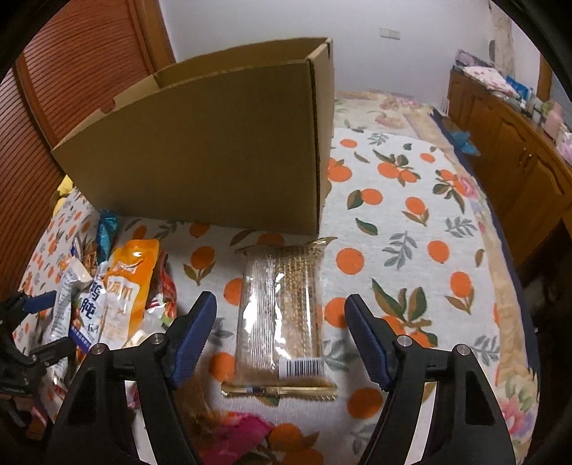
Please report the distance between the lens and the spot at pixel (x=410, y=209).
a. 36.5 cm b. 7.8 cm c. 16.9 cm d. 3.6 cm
c. 16.9 cm

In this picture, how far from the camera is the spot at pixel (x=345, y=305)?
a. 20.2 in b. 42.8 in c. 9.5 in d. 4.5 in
d. 4.5 in

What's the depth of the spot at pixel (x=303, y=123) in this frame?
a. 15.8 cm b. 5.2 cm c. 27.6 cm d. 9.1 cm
d. 9.1 cm

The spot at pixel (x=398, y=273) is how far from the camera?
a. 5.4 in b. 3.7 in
a. 5.4 in

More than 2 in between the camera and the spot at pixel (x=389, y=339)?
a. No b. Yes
b. Yes

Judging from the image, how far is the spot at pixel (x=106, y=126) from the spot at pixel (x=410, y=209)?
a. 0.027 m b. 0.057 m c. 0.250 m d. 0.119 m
c. 0.250 m

